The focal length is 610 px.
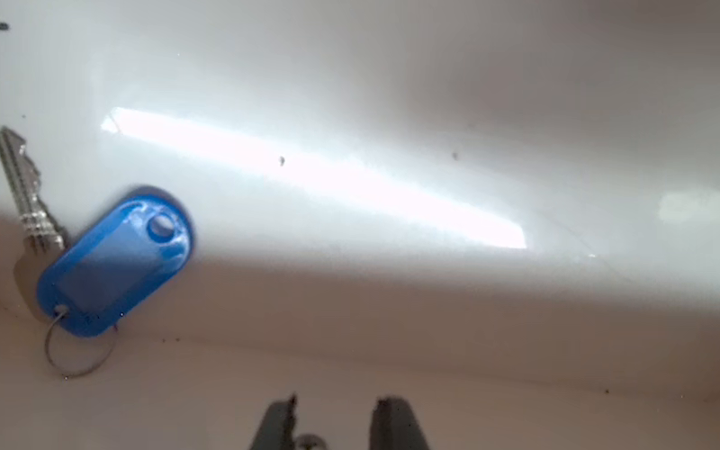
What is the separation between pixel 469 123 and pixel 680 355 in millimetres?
105

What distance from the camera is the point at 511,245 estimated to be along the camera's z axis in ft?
0.70

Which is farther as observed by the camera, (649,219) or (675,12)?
(649,219)

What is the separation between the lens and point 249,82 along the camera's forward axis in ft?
0.66

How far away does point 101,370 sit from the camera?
0.24 metres

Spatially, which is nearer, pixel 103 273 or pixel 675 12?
pixel 675 12

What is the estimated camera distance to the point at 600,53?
0.18 m

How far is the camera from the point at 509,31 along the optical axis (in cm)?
18.5

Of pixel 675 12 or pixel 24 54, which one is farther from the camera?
pixel 24 54

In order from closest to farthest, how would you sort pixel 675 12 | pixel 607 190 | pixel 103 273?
pixel 675 12 → pixel 607 190 → pixel 103 273

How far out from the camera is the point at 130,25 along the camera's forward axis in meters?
0.20

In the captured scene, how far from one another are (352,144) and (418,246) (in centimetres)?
4.1

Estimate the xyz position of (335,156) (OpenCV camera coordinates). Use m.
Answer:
(-0.009, -0.023, 0.209)

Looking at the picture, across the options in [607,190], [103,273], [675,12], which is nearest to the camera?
[675,12]

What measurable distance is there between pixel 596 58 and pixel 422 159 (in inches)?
2.46

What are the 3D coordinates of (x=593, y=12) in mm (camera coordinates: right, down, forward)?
(71, -61, 180)

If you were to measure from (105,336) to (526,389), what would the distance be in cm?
16.1

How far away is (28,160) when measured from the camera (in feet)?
0.74

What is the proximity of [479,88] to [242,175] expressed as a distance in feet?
0.29

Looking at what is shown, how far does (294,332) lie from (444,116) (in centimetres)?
9.6

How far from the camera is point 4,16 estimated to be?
0.666 ft

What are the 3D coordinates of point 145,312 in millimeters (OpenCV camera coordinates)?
(-84, 30, 245)

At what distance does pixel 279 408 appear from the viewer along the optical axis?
0.317ft
